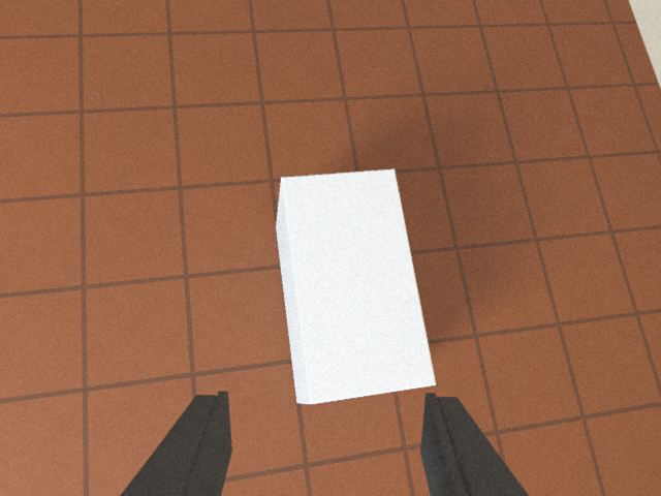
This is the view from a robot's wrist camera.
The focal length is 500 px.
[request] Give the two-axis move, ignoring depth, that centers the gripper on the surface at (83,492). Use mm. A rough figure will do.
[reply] Left by 105mm / down by 113mm.
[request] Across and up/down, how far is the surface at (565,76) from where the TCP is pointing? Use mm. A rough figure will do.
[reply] Right by 148mm / up by 49mm.
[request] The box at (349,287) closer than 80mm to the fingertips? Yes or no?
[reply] No.
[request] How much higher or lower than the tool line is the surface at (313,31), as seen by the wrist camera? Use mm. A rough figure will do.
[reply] Up by 75mm.
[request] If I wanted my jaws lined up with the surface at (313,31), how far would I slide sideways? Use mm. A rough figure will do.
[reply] Left by 9mm.
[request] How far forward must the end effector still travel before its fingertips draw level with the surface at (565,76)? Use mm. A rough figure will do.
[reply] 260mm.
